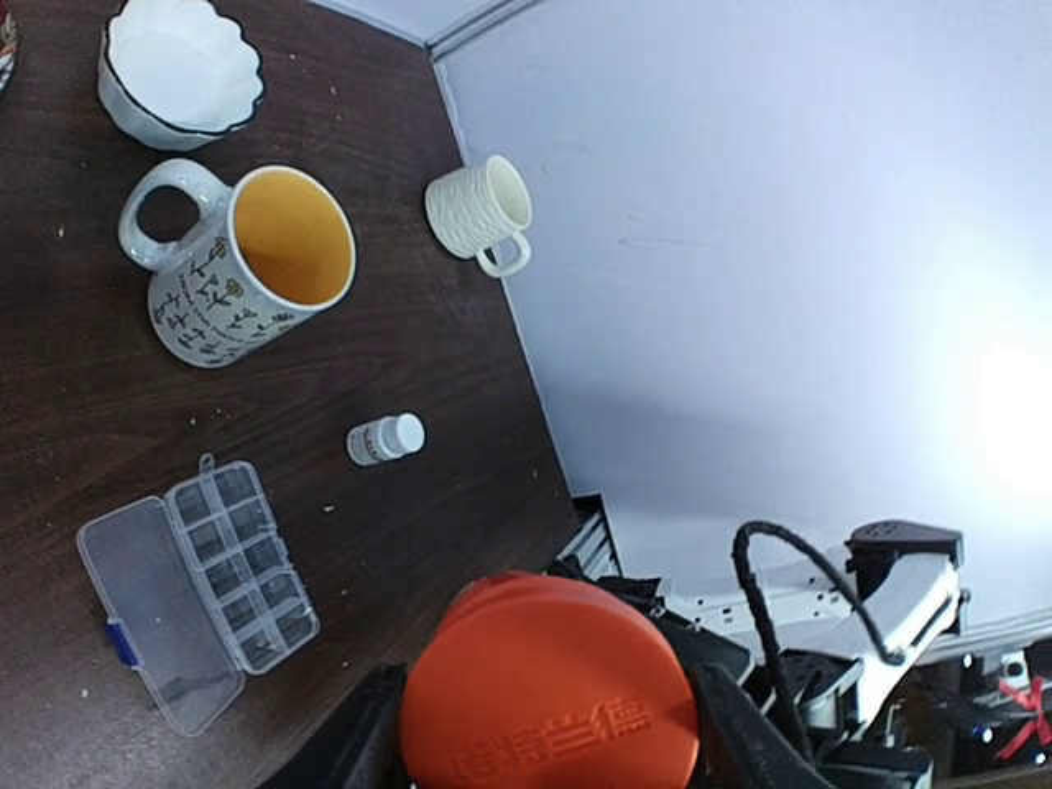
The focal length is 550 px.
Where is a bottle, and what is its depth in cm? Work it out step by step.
Pixel: (392, 436)
Endpoints: (379, 420), (391, 459)
Apparent size = sqrt((391 - 379)**2 + (459 - 420)**2) = 41 px
Actual size ~ 3.1 cm
Distance from the camera = focal length * actual size / apparent size = 550 * 3.1 / 41 = 41.6 cm
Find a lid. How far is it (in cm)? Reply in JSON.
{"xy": [203, 592], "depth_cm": 28.2}
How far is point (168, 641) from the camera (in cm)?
25.6
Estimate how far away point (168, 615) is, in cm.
26.1
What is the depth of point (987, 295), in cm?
49.8
